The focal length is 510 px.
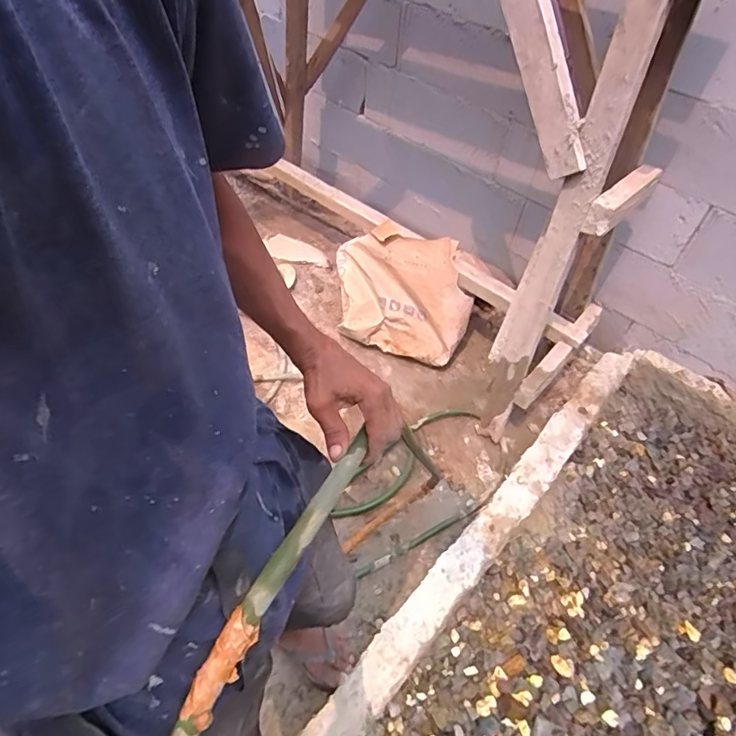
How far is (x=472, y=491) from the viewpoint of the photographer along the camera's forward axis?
4.366ft

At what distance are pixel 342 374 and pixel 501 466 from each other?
3.295ft

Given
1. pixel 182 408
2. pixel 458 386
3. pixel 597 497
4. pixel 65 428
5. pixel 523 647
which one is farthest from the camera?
pixel 458 386

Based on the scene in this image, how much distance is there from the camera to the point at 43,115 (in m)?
0.18

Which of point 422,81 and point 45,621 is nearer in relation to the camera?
point 45,621

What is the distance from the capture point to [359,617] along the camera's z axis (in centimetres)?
114.9

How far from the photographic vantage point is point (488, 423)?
55.95 inches

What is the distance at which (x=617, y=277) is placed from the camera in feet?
4.85

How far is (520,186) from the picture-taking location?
1.49 m

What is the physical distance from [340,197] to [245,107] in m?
1.37

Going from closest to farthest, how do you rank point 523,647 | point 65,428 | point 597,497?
1. point 65,428
2. point 523,647
3. point 597,497

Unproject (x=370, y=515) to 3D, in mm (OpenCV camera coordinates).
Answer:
(7, 375, 1296)

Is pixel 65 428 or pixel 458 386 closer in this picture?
pixel 65 428

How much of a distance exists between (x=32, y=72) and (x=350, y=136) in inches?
73.65

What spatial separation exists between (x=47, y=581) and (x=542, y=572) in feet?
3.32

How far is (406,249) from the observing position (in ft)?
5.06

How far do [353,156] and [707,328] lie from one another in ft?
4.34

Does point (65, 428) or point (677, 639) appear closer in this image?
point (65, 428)

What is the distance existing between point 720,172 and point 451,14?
0.81 m

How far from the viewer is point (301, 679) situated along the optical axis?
104.5 cm

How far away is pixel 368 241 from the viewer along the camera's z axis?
62.48 inches

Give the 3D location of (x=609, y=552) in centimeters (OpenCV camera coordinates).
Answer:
(51.6, 39.3, 109.0)

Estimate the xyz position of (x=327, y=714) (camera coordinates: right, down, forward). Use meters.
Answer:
(-0.067, 0.566, 0.834)
